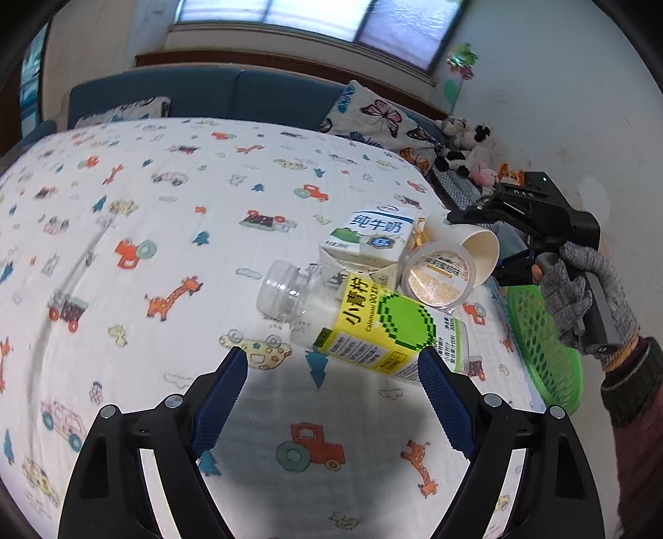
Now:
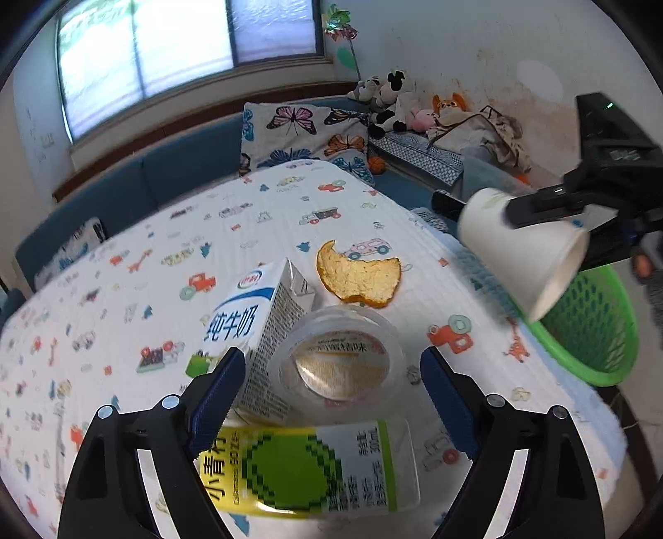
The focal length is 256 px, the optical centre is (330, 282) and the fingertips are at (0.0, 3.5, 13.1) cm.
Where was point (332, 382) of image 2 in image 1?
[423, 289]
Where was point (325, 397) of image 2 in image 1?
[416, 297]
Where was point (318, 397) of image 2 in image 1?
[413, 294]
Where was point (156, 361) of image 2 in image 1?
[265, 224]
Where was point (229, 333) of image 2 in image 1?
[377, 228]
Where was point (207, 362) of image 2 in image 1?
[357, 235]
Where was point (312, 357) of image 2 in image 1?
[421, 268]
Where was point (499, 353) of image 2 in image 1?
[497, 338]
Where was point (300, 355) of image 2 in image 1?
[417, 263]
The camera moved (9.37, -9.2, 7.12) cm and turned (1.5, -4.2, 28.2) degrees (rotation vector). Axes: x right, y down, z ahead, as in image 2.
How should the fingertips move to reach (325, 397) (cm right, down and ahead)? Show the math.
Match in image 1: (416, 297)
Lens distortion: too large to triangulate
Estimated depth ≈ 14.2 cm
Right of the camera ≈ -0.3 cm
Down from the camera ≈ 6.9 cm
Offset = (right, down, depth) - fingertips = (-0.3, 6.9, 14.2) - (0.0, 3.5, 13.1) = (-0.3, 3.4, 1.1) cm
Between the fingers? no
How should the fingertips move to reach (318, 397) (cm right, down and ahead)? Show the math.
Match in image 1: (413, 294)
Lens distortion: small
Corrected for the turn = (413, 294) rotated by (-1.5, 4.2, -28.2) degrees = (431, 255)
Parallax in y = 255 - 397 = -142 px
Pixels from centre = 255 - 282 = -27 px
Depth = (focal length · move down - pixels from centre · move ahead) / parallax = (256 · (-9.2) - (-27) · 7.12) / (-142) = (-2355.2 - (-192.24)) / (-142) = -2162.96 / (-142) = 15.2 cm
Right of the camera ≈ -0.8 cm
Down from the camera ≈ 7.5 cm
Offset = (right, down, depth) - fingertips = (-0.8, 7.5, 15.2) - (0.0, 3.5, 13.1) = (-0.8, 4.0, 2.1) cm
Between the fingers? no
